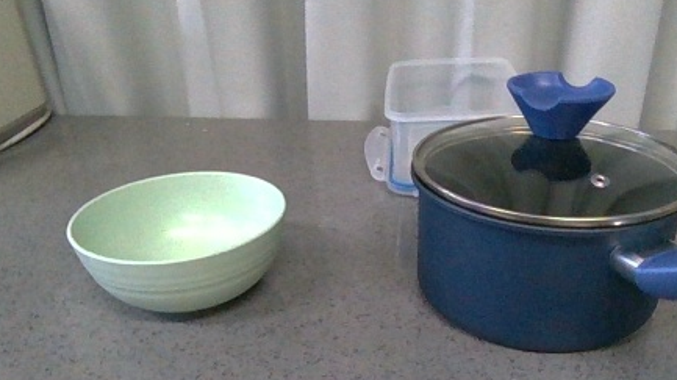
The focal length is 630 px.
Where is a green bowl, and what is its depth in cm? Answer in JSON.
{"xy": [174, 243], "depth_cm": 44.7}
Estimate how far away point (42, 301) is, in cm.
40.8
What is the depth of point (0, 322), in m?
0.386
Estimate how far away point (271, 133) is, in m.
0.701
